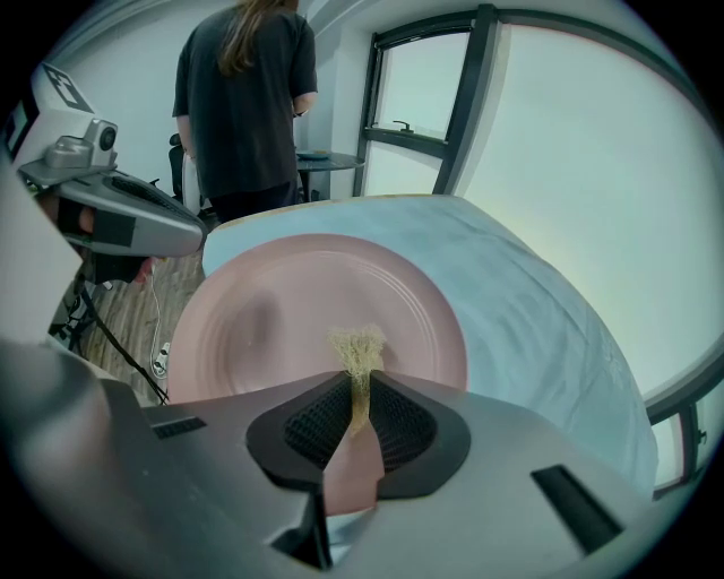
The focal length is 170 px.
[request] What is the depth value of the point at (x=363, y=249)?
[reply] roughly 8.4 in
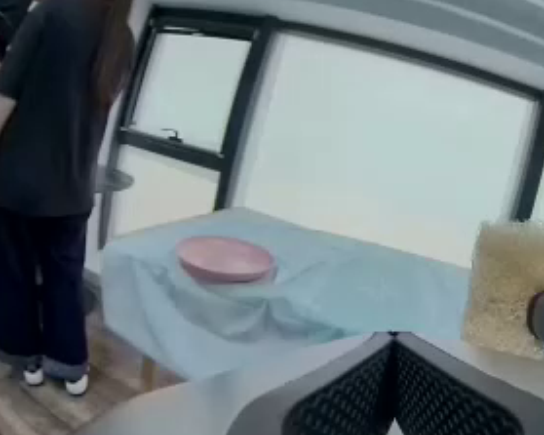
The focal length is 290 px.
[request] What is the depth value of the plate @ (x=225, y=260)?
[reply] roughly 31.0 in
